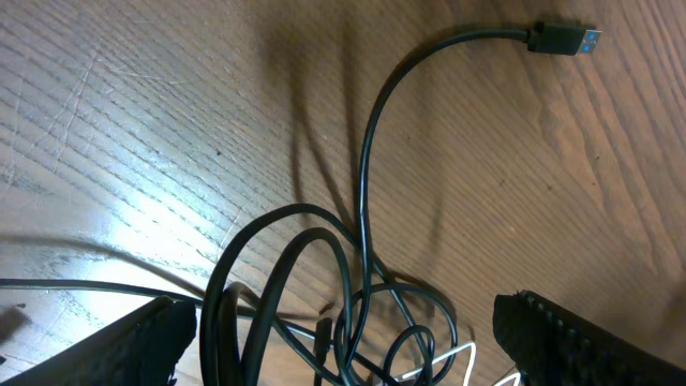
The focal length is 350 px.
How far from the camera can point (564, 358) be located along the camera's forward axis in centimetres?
7.0

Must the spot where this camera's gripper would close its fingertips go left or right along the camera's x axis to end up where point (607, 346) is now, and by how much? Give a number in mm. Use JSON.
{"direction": "right", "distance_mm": 48}

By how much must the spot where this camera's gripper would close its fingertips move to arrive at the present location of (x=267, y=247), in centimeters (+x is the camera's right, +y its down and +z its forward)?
(-4.3, -0.4, 10.1)

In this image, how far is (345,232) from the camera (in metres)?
0.203

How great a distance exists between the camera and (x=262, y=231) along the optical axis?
0.627 ft

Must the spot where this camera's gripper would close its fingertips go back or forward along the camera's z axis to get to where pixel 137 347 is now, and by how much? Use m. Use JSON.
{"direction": "back", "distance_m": 0.022}

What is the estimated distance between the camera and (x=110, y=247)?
0.575 feet

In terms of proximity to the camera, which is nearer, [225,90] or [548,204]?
[225,90]

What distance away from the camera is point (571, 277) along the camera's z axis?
0.879 feet

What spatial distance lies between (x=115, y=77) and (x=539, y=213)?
255 millimetres

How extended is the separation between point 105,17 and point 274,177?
0.097 metres

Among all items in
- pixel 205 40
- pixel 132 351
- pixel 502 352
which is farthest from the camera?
pixel 502 352

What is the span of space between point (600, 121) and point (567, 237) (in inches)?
3.30

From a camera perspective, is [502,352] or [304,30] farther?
[502,352]

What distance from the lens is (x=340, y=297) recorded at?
222 millimetres

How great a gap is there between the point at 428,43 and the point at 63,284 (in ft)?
0.731

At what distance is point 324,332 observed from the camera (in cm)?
22.2

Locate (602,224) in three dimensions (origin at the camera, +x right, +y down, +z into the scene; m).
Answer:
(0.190, 0.023, 0.254)

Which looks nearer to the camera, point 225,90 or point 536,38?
point 225,90

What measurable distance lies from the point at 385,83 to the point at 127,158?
0.129 metres

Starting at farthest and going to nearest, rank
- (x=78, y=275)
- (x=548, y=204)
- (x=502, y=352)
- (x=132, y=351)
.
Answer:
(x=502, y=352) → (x=548, y=204) → (x=78, y=275) → (x=132, y=351)

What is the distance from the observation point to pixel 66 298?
18.0 cm

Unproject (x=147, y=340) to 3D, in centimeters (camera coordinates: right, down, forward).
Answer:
(-4.4, 3.3, 7.7)

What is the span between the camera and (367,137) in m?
0.184

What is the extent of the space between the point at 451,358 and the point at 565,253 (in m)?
0.117

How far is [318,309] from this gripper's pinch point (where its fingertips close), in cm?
13.4

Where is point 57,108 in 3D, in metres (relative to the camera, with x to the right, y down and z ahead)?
(-0.124, -0.036, 0.147)
